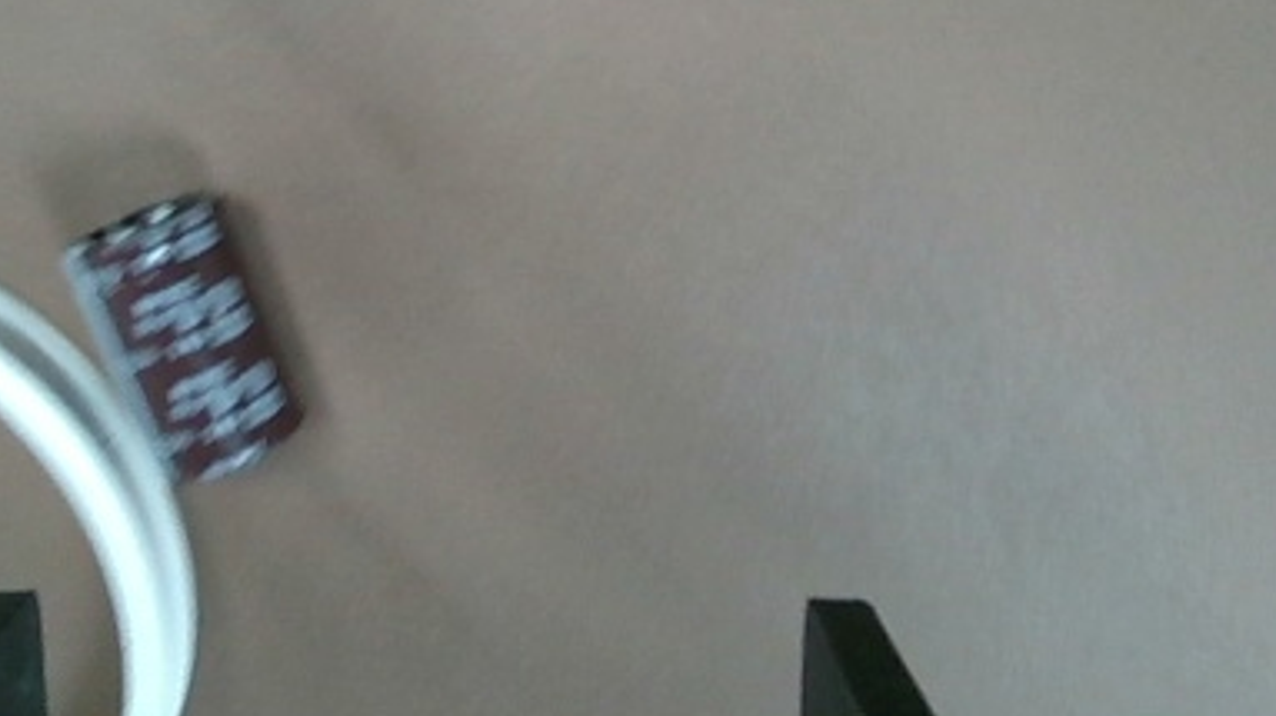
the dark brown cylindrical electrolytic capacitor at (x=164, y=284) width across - 2.8 cm
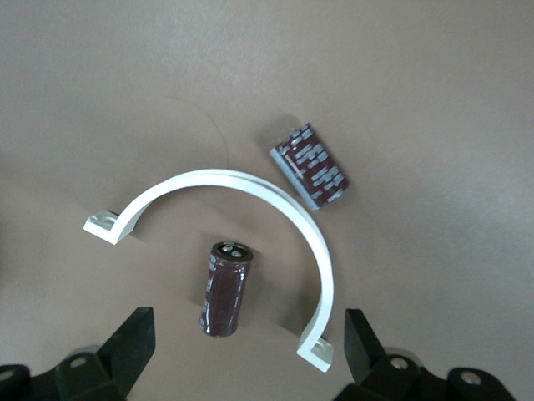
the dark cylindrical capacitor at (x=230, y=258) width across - 2.4 cm
